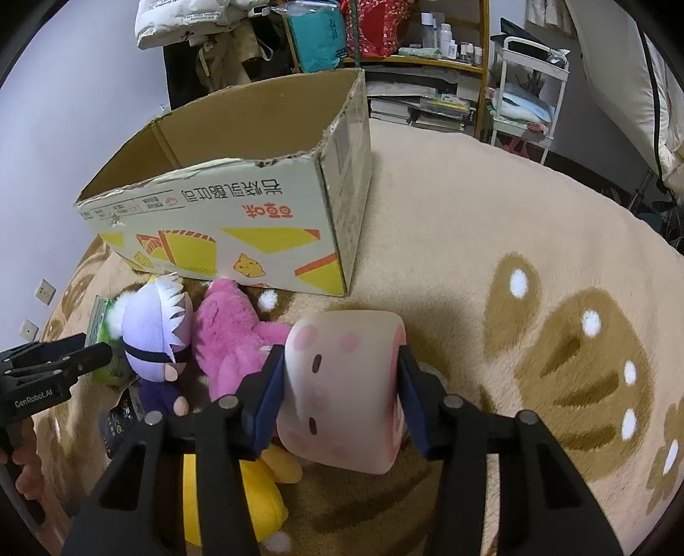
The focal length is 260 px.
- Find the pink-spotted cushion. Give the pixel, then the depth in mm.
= (342, 389), 93 millimeters
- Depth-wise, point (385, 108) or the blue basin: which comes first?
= Not in the image
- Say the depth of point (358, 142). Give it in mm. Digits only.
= 151
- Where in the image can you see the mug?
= Not in the image
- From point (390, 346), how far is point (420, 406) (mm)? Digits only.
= 31
